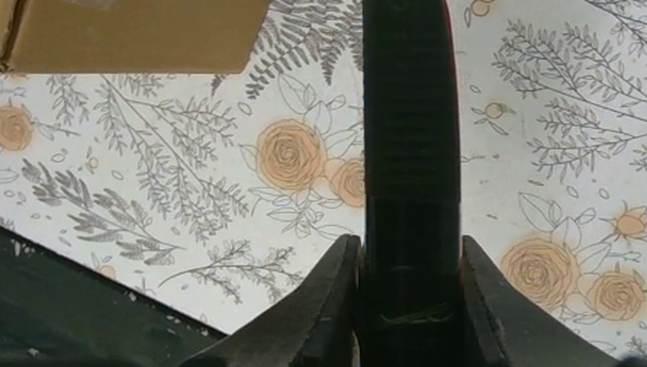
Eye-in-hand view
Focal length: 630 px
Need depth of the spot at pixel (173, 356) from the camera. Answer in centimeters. About 39.3 cm.
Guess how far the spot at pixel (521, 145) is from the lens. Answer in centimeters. About 31.0 cm.
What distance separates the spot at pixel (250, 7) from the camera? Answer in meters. About 0.321 m.
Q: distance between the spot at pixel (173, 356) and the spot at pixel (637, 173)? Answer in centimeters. About 28.5 cm.
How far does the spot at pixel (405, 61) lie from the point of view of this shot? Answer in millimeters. About 103 mm.
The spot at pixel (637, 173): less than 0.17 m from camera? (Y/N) N.
